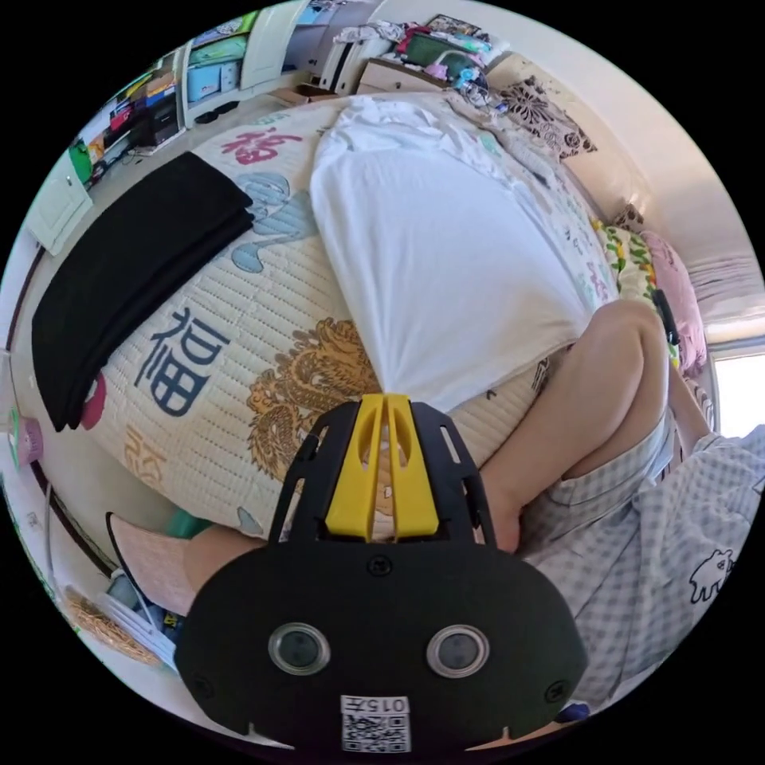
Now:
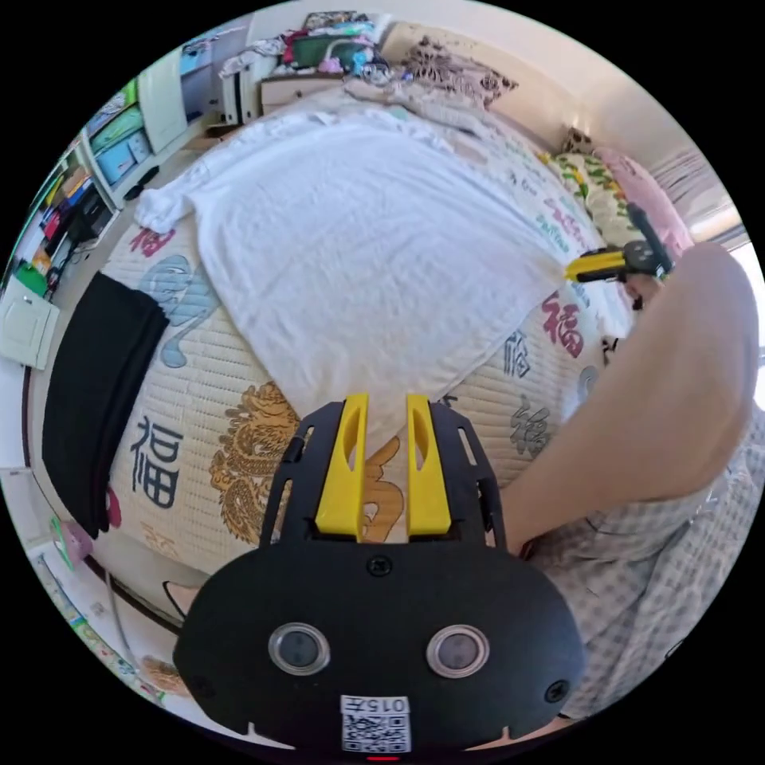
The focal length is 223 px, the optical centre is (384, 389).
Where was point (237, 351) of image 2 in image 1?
[324, 281]
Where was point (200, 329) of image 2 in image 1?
[288, 246]
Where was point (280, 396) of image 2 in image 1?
[356, 337]
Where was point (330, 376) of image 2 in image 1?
[405, 338]
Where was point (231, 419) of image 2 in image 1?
[297, 341]
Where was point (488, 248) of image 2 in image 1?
[537, 286]
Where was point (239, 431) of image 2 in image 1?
[302, 356]
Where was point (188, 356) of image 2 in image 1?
[266, 266]
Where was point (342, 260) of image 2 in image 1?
[434, 247]
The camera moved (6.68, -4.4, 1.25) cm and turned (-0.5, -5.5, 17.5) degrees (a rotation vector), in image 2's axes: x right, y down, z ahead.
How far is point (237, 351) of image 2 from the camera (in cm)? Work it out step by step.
Match in image 1: (324, 281)
Lens distortion: too large to triangulate
Depth by eye ~ 16.8 cm
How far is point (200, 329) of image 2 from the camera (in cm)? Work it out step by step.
Match in image 1: (288, 246)
Lens distortion: too large to triangulate
Depth by eye ~ 16.2 cm
